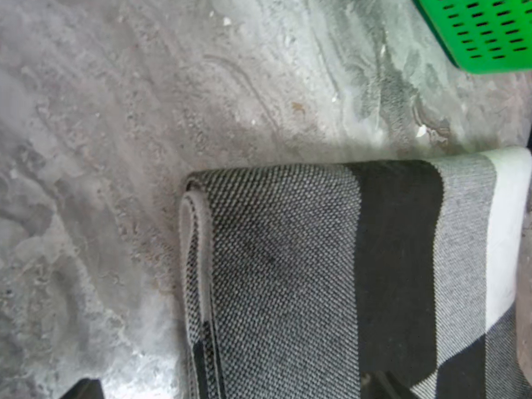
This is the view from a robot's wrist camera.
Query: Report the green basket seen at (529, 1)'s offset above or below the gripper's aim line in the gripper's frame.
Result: 11 cm up
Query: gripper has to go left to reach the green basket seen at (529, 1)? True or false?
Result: False
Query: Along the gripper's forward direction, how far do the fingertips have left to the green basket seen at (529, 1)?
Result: ~13 cm
